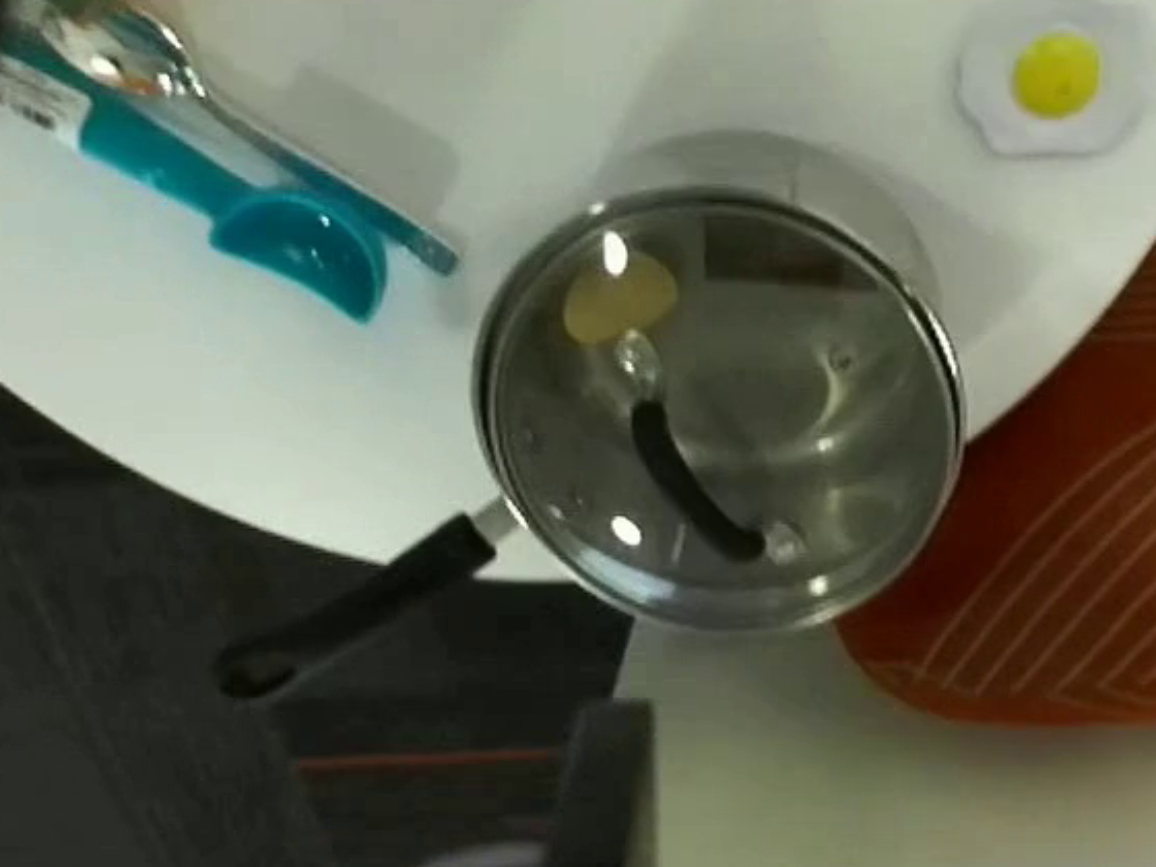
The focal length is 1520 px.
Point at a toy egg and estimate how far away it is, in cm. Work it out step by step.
Pixel: (1057, 75)
Endpoints: (958, 72), (1152, 72)
Apparent size = 1152 - 958 = 194 px
Physical size: about 6.1 cm
Distance from the camera = focal length * physical size / apparent size = 1520 * 6.1 / 194 = 47.8 cm
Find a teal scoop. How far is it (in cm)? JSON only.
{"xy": [308, 246], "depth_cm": 54.3}
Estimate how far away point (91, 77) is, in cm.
51.2
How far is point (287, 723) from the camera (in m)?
1.897
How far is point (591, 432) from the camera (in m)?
0.510
